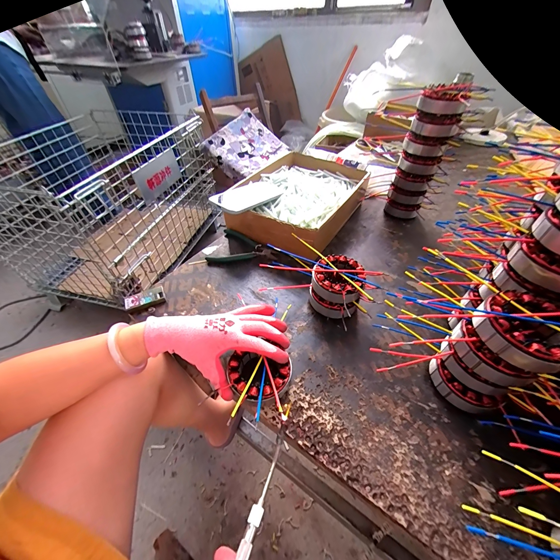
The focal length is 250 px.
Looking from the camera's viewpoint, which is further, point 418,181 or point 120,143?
point 120,143

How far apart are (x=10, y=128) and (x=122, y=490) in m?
2.291

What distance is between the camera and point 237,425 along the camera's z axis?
68.6 cm

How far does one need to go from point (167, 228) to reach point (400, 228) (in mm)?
925

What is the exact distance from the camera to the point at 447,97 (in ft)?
1.516

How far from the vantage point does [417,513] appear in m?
0.271

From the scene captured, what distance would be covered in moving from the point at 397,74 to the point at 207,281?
1309 millimetres

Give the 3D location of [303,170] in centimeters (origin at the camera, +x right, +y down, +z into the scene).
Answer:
(6.4, -30.1, 70.1)

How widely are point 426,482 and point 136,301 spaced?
0.499 metres

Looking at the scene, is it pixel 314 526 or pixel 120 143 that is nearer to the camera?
pixel 314 526

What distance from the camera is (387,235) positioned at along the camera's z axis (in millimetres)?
613

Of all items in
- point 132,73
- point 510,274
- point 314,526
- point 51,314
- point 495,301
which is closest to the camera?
point 495,301

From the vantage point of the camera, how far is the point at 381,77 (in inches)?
44.49

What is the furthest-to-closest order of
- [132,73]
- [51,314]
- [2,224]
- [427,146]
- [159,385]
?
[132,73] > [51,314] > [2,224] > [427,146] > [159,385]

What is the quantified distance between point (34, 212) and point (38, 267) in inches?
13.25

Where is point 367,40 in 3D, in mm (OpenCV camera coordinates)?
(509, -1388, 1478)

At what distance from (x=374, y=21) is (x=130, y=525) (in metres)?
2.196

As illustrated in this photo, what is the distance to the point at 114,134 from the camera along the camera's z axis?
1.488m

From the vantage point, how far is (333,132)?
4.262 ft

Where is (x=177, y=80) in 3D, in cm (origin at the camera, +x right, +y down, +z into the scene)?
(-62.3, -121.2, 154.9)

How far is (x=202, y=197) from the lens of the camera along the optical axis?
136.9cm

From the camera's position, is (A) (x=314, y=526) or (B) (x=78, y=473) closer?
(B) (x=78, y=473)

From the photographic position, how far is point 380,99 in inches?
46.85
